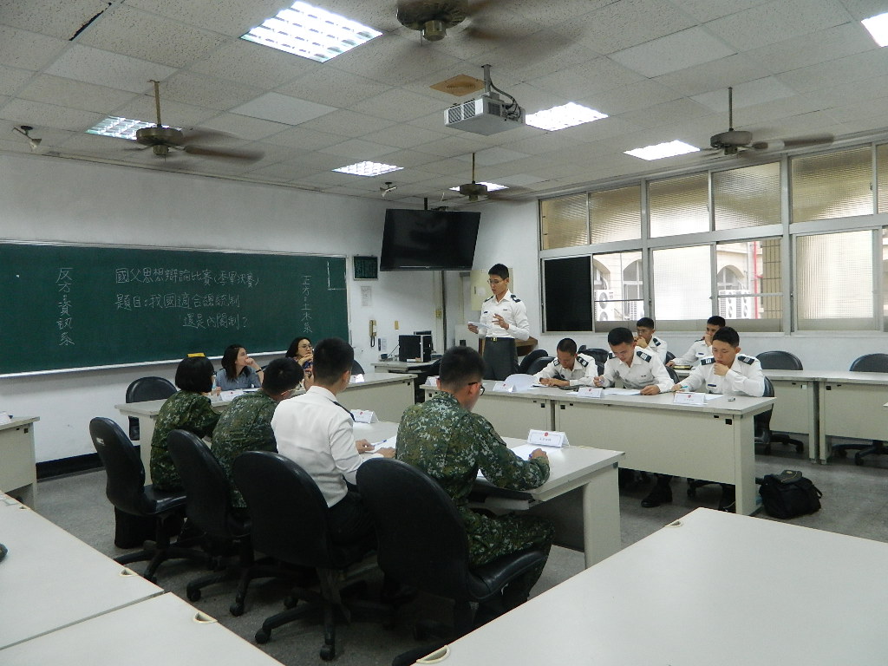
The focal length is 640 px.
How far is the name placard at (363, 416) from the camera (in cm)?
419.6
